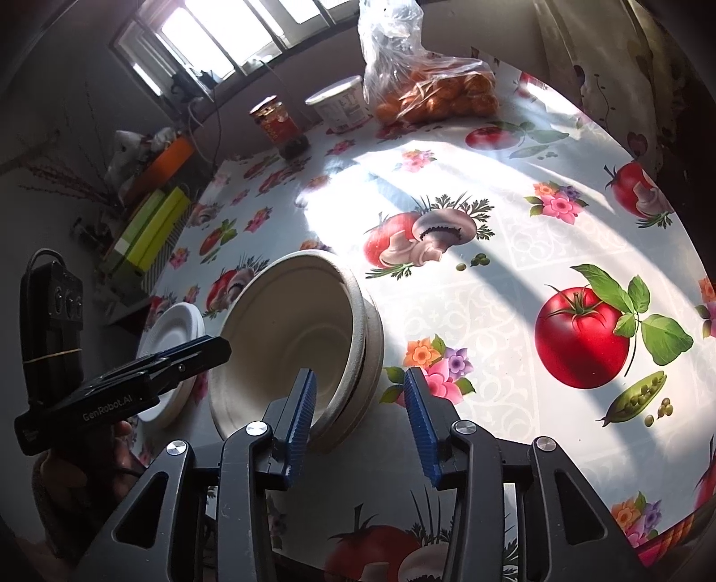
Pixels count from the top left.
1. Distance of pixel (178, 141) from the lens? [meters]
0.60
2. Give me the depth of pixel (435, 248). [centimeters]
21
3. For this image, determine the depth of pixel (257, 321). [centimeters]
19
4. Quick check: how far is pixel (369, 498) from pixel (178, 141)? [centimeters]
96
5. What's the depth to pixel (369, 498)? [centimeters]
14
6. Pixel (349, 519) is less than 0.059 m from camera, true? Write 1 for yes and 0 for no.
0
